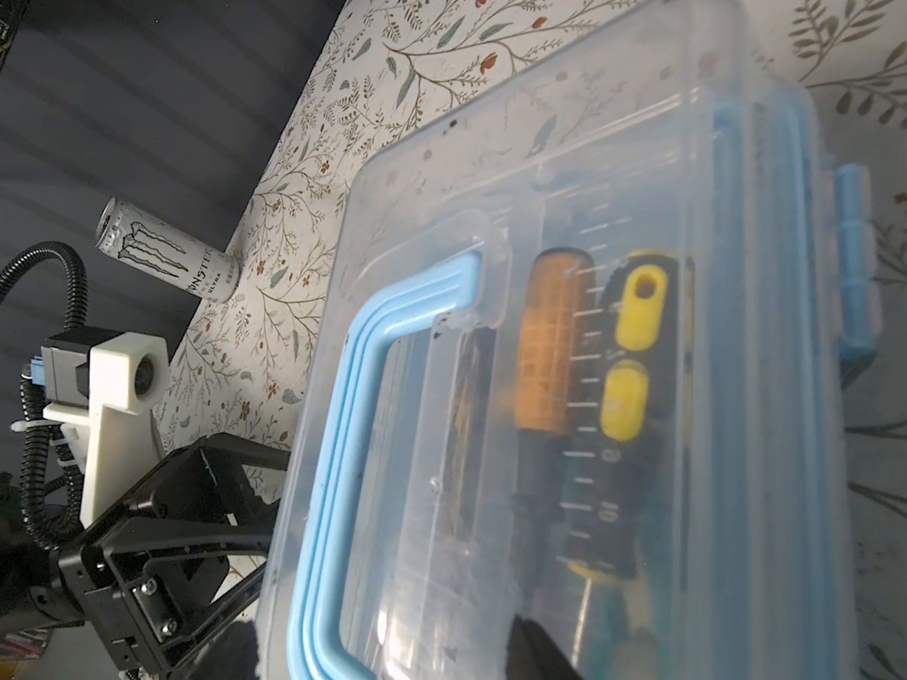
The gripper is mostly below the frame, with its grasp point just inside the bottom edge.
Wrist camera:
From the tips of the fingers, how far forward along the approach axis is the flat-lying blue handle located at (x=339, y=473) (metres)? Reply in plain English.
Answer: To be level with the flat-lying blue handle located at (x=339, y=473), the gripper must still advance 0.07 m.
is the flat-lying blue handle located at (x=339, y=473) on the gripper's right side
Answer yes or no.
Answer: No
